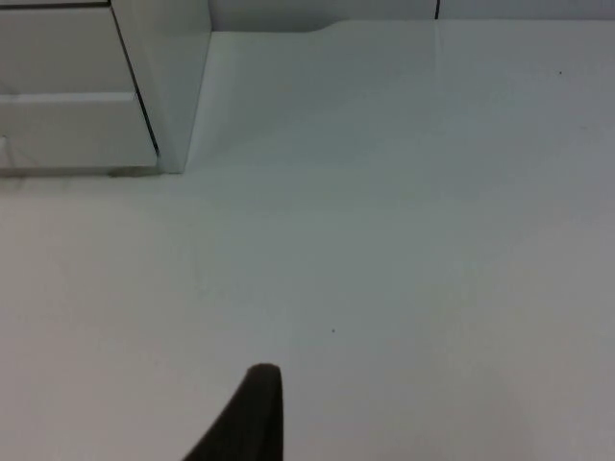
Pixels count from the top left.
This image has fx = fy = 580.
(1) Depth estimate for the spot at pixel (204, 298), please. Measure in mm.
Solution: About 470 mm
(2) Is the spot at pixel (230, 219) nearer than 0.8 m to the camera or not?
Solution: Yes
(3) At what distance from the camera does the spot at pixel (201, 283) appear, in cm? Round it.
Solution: About 48 cm
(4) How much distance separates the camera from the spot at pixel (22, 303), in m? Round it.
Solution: About 0.48 m
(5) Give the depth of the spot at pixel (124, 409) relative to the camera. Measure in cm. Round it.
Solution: About 41 cm
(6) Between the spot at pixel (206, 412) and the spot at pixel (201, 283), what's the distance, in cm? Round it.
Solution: About 11 cm
